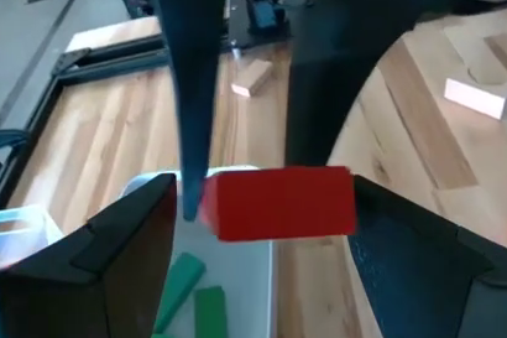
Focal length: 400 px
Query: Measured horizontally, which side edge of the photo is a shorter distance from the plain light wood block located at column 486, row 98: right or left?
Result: right
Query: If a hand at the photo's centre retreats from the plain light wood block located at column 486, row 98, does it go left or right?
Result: left
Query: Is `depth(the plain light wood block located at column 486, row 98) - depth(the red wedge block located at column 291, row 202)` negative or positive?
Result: positive
